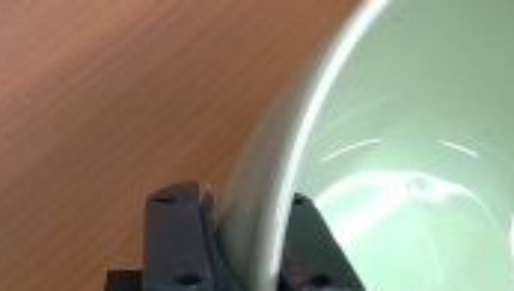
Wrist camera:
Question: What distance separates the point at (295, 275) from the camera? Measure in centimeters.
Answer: ~8.1 cm.

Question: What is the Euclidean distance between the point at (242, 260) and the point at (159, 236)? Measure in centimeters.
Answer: ~1.2 cm.

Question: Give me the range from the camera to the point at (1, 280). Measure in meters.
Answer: ~0.124 m.

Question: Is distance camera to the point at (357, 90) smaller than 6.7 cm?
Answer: Nope.

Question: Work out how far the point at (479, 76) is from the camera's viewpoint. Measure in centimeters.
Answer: ~16.7 cm.

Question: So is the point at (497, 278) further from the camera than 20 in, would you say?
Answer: Nope.

